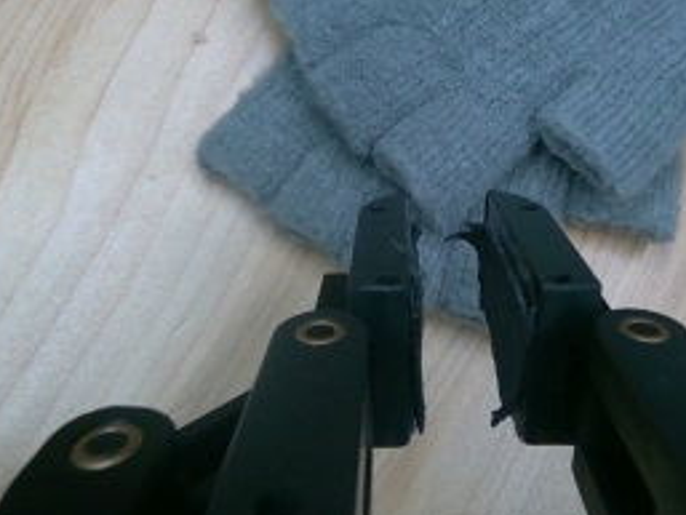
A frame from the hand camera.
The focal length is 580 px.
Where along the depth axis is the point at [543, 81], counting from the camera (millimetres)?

141 mm or so.

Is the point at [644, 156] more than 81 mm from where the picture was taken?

Yes.

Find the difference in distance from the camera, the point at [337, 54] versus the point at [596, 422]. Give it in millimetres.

Around 72 mm, I think.

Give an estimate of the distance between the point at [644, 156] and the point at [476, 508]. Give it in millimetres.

92 mm

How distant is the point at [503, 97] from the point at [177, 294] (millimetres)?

It's about 93 mm.

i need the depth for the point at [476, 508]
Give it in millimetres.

About 130 mm from the camera.

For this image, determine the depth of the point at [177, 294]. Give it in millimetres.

Estimated at 142 mm.

